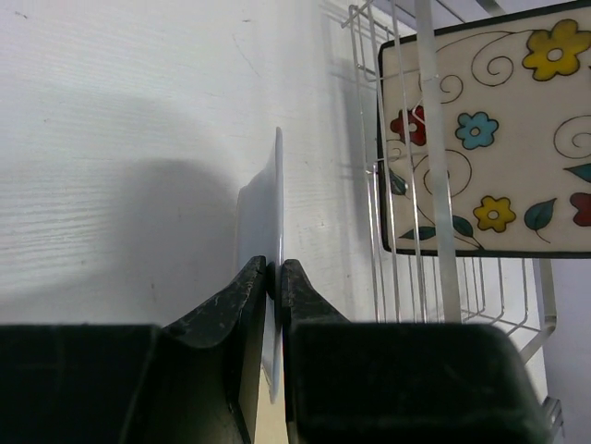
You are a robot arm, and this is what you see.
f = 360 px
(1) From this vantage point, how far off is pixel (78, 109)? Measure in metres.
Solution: 0.211 m from the camera.
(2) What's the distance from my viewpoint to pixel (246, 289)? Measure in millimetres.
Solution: Looks like 105 mm.
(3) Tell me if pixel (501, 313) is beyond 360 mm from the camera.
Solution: yes
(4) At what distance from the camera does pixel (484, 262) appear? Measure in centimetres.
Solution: Close to 62.8 cm.
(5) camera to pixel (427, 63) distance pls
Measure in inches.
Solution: Close to 11.3 in.
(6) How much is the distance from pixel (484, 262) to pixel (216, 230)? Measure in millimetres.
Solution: 537 mm
